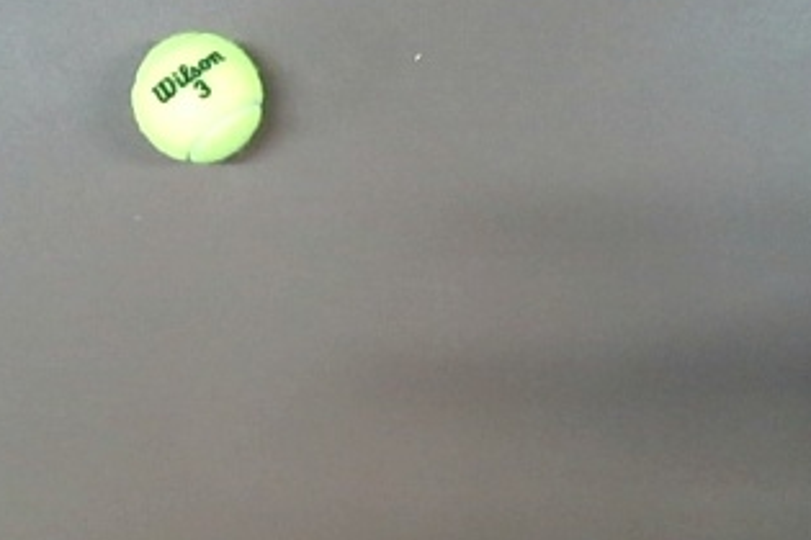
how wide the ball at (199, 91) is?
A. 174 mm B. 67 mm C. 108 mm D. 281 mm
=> B
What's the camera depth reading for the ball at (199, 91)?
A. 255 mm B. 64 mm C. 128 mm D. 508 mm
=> D
